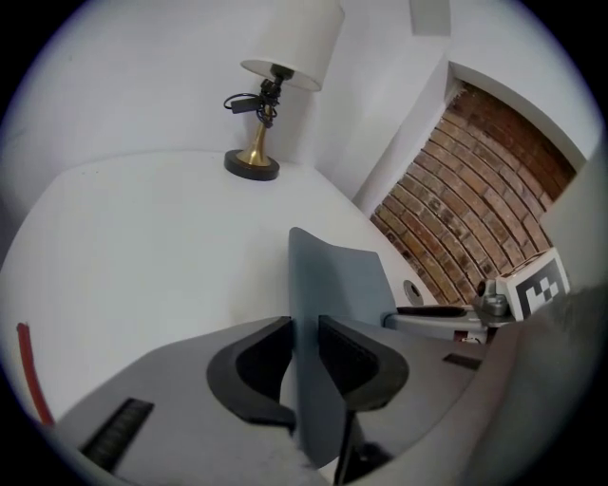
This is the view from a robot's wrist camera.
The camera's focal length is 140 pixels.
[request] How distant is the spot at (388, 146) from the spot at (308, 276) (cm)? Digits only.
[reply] 52.3
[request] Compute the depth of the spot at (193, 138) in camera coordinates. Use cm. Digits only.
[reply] 25.2
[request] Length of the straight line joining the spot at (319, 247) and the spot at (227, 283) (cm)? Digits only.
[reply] 11.3
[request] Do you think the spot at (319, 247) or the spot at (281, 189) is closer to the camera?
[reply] spot at (319, 247)
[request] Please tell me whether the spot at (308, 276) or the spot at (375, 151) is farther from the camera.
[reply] spot at (375, 151)
